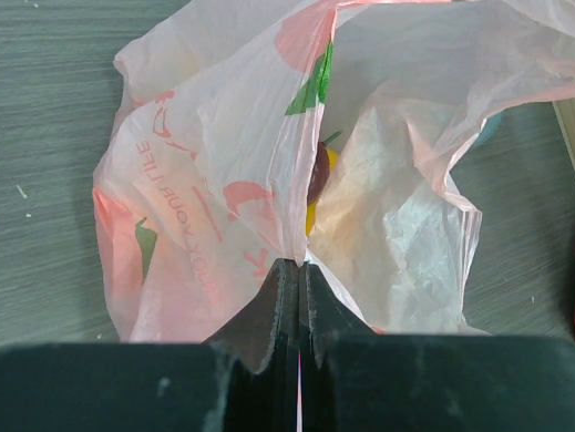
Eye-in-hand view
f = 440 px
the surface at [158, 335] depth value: 27 cm
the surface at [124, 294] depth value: 28 cm
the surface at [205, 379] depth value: 3 cm
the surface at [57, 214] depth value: 32 cm
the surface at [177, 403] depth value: 3 cm
